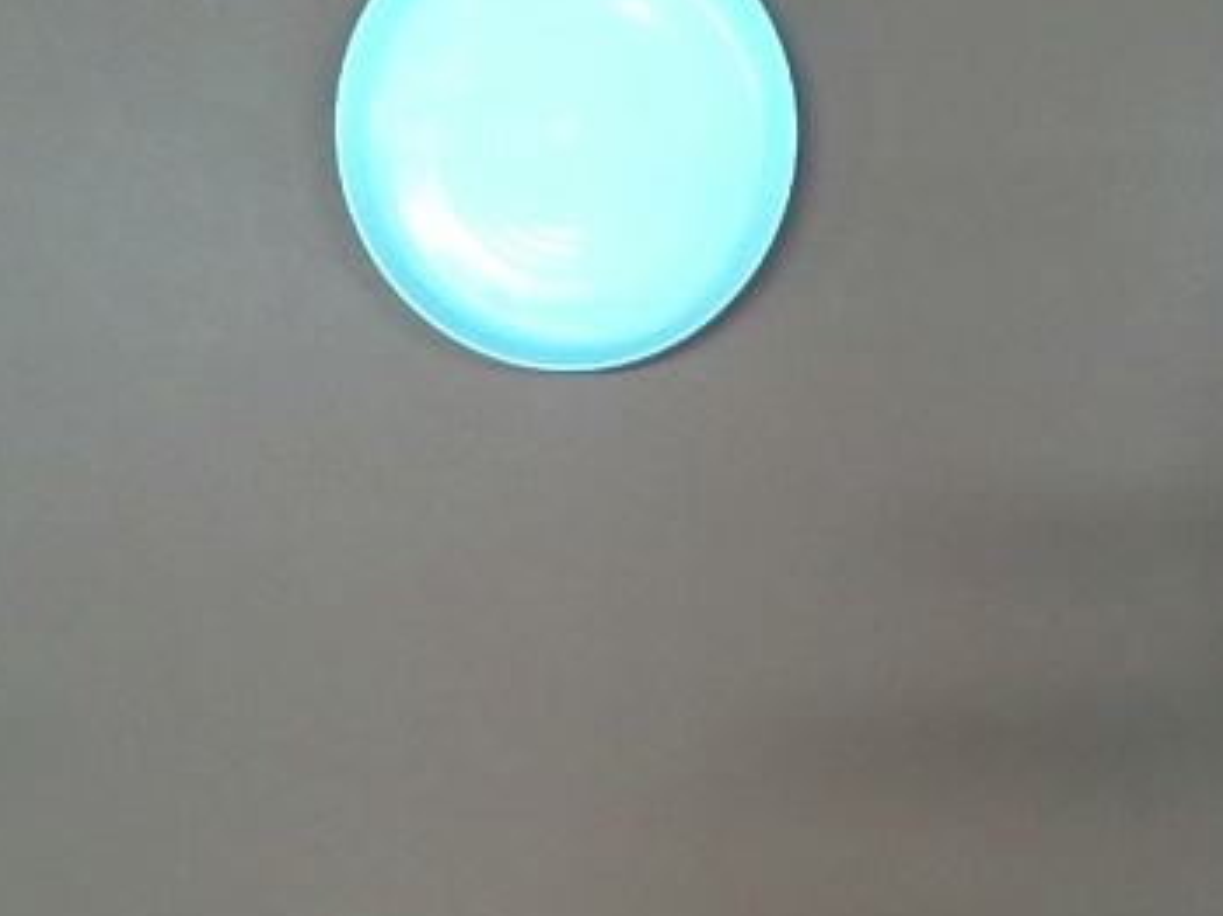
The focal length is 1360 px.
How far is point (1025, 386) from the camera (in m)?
0.577
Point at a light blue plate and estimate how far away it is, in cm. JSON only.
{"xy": [560, 106], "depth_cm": 54.9}
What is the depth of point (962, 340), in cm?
57.3
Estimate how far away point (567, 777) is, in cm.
61.0
